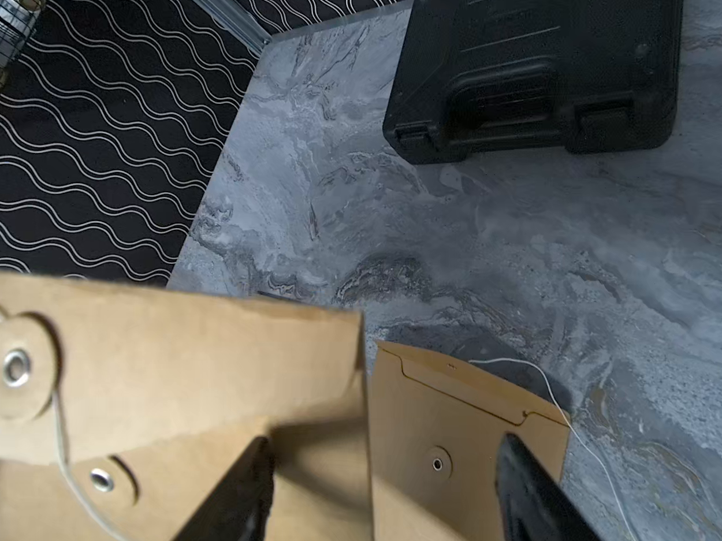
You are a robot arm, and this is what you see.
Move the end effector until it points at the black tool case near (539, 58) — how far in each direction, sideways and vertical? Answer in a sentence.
The alignment correction needed for the black tool case near (539, 58) in the gripper frame is 119 mm to the right and 69 mm up.
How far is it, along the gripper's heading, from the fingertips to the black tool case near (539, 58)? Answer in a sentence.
The axial distance from the jaws to the black tool case near (539, 58) is 272 mm.
